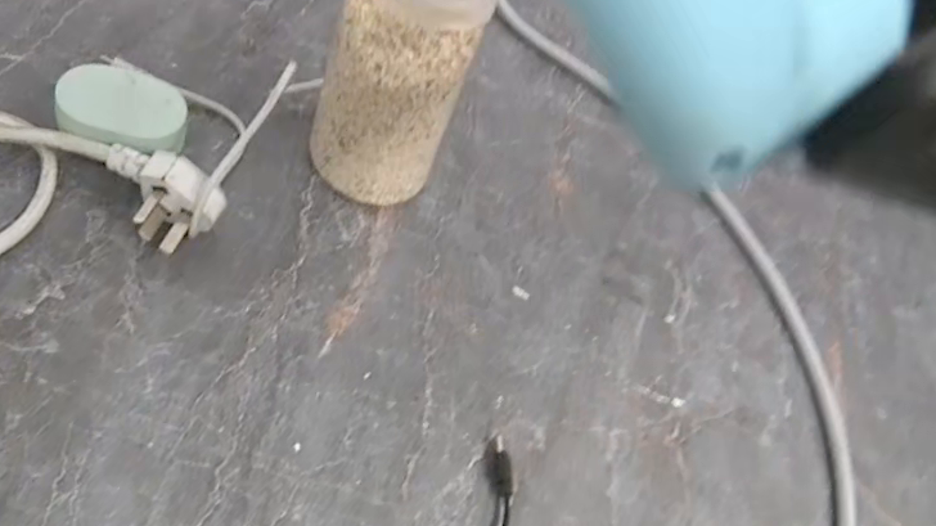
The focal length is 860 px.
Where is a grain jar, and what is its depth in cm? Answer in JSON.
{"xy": [412, 54], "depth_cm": 37.2}
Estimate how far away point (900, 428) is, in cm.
44.5
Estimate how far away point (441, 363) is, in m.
0.394
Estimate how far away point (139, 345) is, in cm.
36.0
